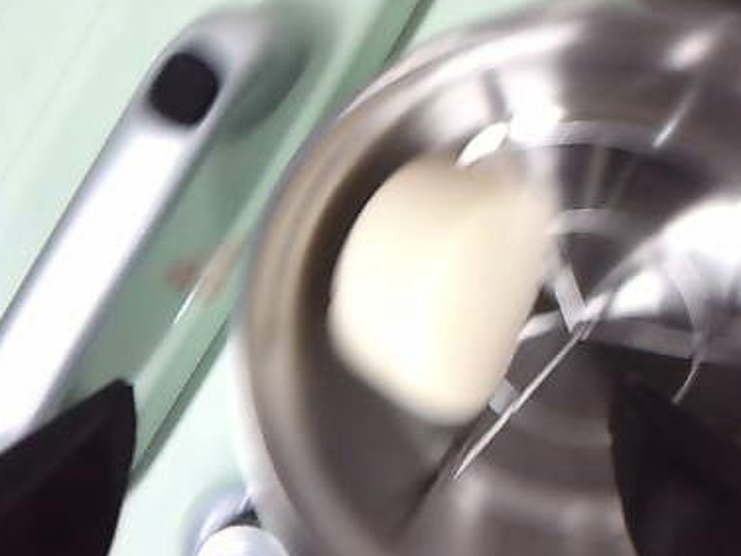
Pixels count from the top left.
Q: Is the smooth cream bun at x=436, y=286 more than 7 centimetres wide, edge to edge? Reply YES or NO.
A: NO
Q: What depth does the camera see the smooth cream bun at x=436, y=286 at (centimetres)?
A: 20.3
